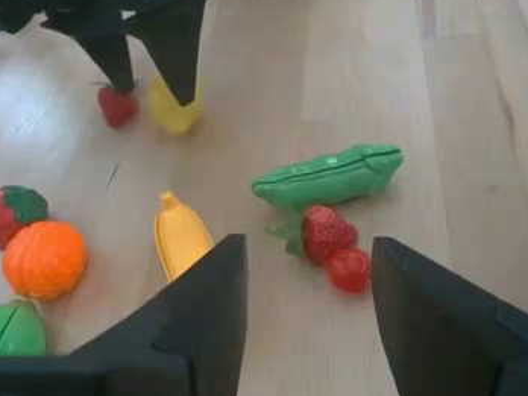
| the green pea pod at pixel (333, 178) real width (cm) | 3 |
| the green pea pod at pixel (333, 178) overall length (cm) | 9 |
| the green pea pod at pixel (333, 178) camera depth (cm) | 30 |
